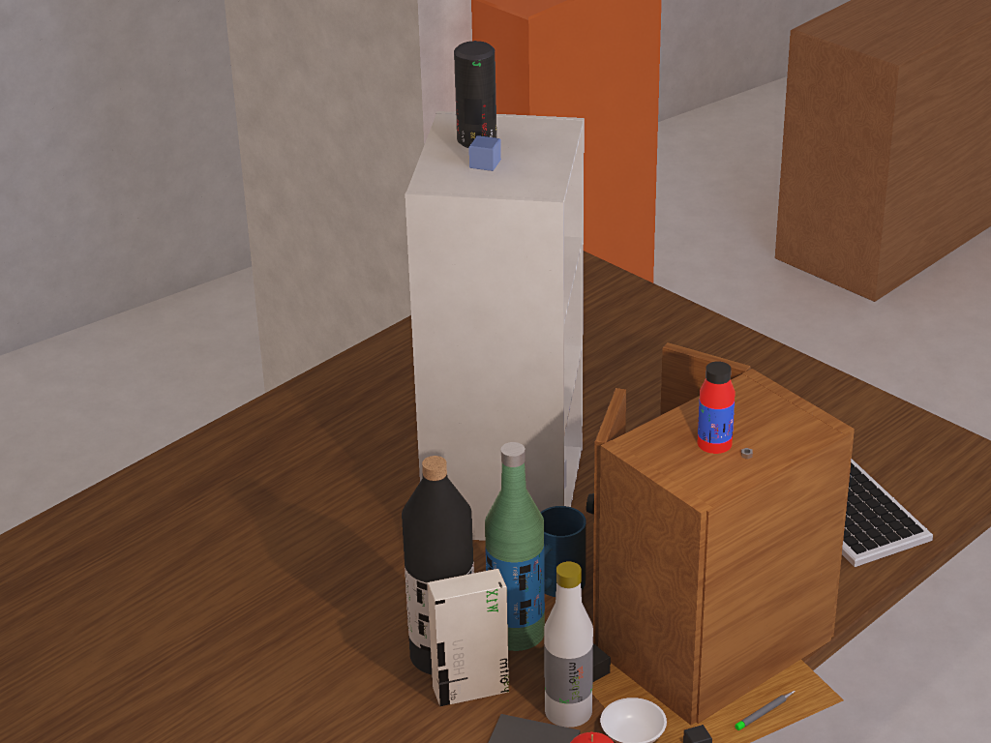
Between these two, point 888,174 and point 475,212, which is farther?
point 888,174

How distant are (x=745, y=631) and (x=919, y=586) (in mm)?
1718

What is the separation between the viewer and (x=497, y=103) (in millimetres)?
3694

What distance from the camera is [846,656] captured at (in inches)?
153.17

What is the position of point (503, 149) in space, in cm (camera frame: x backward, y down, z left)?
(-258.3, -29.2, -1.1)

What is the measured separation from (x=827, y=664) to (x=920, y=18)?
5.861 feet

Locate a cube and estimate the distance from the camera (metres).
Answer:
[485,153], 2.521 metres

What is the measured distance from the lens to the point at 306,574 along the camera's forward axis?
2.727 metres

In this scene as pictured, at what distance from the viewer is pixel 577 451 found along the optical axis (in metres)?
2.944

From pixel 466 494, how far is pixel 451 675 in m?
0.337

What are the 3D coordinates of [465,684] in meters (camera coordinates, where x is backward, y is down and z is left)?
(-2.493, 0.397, 0.039)

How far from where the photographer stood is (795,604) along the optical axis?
8.183 ft

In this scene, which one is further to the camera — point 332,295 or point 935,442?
point 332,295

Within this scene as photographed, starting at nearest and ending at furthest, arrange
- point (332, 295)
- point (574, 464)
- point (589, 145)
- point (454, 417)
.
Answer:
point (454, 417), point (574, 464), point (589, 145), point (332, 295)

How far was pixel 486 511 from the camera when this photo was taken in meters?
2.751

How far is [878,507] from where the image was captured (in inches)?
110.17

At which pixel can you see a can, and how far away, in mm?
[475,91], 2535 mm

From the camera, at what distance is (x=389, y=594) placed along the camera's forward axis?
2.688 metres

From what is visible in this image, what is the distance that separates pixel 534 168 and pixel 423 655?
64.5cm
